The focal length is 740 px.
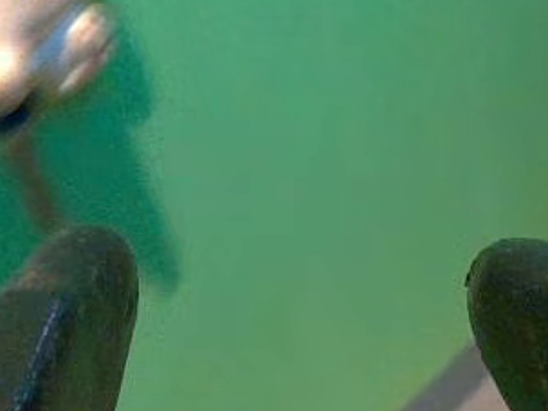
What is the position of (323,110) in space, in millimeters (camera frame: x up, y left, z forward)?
(36, -19, 284)

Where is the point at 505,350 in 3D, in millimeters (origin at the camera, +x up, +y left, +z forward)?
(-18, -29, 93)

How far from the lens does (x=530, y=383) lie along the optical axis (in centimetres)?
8.8

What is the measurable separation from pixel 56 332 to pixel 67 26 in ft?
0.423

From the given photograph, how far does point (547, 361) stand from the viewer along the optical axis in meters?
0.083

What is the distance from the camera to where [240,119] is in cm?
25.7

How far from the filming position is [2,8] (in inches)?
6.95

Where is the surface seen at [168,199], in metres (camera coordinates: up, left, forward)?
(0.002, 0.034, 0.240)

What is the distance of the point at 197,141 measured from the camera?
0.245 m

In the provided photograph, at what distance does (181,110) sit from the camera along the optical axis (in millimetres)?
238

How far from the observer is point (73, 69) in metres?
0.183

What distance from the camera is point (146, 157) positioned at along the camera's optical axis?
231 millimetres

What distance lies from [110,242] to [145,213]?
0.142m

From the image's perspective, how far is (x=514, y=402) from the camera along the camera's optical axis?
0.303 feet
